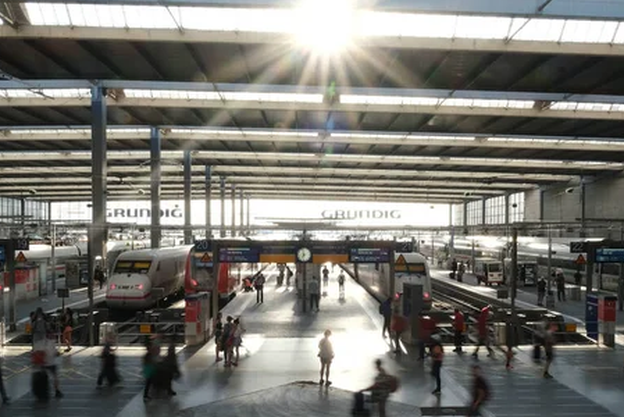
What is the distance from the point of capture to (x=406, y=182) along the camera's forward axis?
201ft

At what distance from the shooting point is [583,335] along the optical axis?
17.9 metres

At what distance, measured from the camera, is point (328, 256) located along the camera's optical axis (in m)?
18.5

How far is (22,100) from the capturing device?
30397mm

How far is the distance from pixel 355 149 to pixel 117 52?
22181 mm

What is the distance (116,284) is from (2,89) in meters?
11.8

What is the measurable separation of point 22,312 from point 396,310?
1781cm

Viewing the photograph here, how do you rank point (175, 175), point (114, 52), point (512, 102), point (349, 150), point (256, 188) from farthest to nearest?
1. point (256, 188)
2. point (175, 175)
3. point (349, 150)
4. point (512, 102)
5. point (114, 52)

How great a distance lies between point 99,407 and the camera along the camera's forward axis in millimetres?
10768

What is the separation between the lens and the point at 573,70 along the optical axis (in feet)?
74.3

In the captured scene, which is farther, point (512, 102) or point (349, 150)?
point (349, 150)

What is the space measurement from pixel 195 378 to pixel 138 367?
2.08 m

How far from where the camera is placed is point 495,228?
3889cm

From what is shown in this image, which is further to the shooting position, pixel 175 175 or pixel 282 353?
pixel 175 175

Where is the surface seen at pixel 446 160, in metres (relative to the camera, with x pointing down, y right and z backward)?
(-4.01, 11.34, -44.86)

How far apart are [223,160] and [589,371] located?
41.7 m

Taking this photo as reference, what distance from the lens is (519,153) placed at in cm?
4220

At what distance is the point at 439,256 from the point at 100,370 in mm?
60902

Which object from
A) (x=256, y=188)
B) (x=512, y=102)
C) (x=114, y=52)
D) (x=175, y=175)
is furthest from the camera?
(x=256, y=188)

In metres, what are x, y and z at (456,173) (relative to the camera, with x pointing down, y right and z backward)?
(-3.47, 14.19, -52.28)

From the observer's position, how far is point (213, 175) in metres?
62.4

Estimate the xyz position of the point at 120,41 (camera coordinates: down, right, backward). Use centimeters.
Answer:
(-632, -721, -2140)
